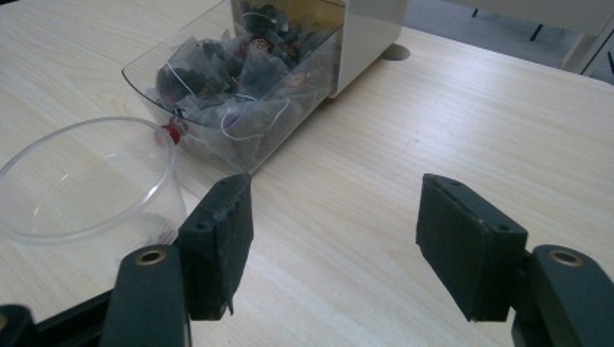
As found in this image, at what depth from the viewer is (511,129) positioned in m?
0.302

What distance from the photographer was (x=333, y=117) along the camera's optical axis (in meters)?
0.305

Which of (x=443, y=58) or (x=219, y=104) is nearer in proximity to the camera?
(x=219, y=104)

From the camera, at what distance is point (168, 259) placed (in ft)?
0.211

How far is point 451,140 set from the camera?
0.288 m

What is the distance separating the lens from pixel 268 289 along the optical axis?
0.195 meters

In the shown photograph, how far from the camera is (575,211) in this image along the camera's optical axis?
0.239m

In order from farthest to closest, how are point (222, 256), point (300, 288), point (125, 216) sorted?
point (300, 288), point (125, 216), point (222, 256)

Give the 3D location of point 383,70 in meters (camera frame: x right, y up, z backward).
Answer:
(0.090, 0.121, -0.368)

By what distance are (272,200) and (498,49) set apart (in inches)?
88.65

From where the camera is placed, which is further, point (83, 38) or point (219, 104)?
point (83, 38)

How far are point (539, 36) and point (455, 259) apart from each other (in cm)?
265.6

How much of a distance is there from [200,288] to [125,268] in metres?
0.017

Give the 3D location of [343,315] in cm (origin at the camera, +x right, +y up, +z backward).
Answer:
(2.2, -8.4, -18.6)

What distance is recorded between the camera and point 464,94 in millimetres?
338

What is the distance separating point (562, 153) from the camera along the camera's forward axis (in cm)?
28.0

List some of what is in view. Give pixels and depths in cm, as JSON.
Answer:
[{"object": "cup", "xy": [89, 180], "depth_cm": 16.2}]

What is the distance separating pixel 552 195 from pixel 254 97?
255 mm
